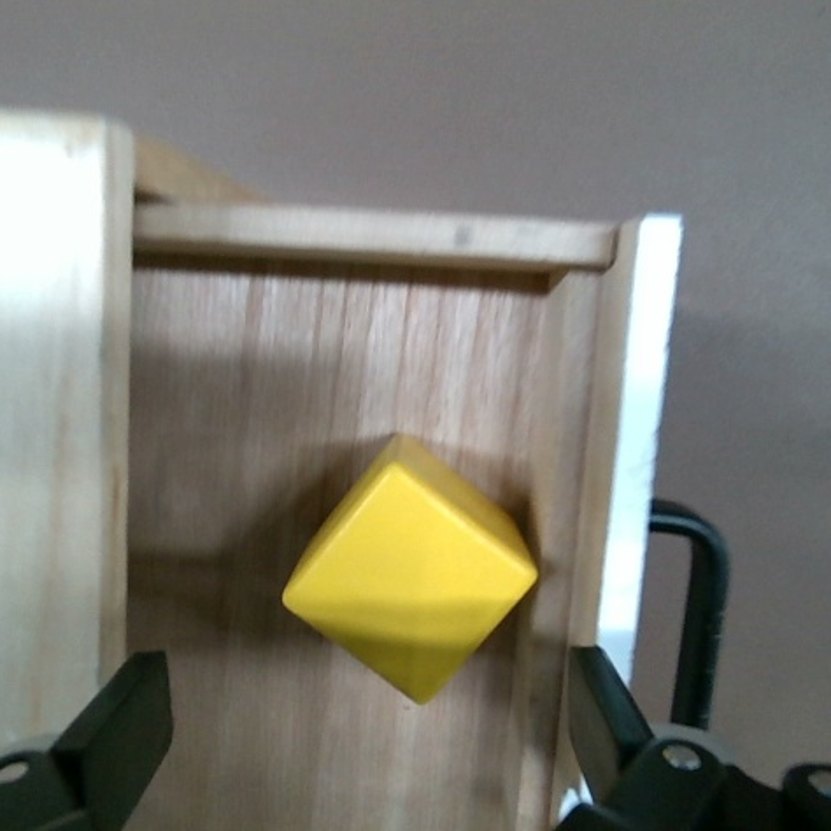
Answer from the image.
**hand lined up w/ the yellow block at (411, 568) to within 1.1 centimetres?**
no

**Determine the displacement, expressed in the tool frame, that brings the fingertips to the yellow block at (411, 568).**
1.0 centimetres to the right, 2.0 centimetres up and 0.7 centimetres forward

